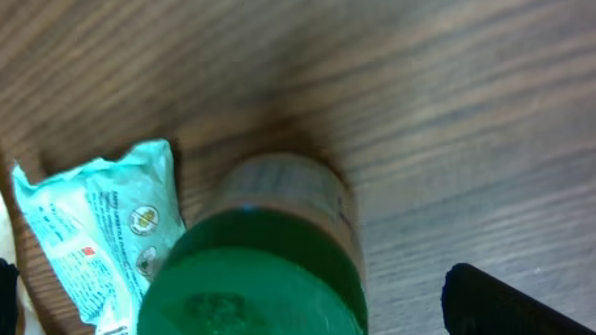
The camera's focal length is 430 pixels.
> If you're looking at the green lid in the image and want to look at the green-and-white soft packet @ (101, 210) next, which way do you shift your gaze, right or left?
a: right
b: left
b
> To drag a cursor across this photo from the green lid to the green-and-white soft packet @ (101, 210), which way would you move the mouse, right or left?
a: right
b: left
b
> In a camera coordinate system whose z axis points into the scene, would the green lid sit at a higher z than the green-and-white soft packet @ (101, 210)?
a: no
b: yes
a
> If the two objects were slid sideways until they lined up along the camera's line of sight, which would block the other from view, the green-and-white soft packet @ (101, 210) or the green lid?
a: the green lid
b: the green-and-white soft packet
a
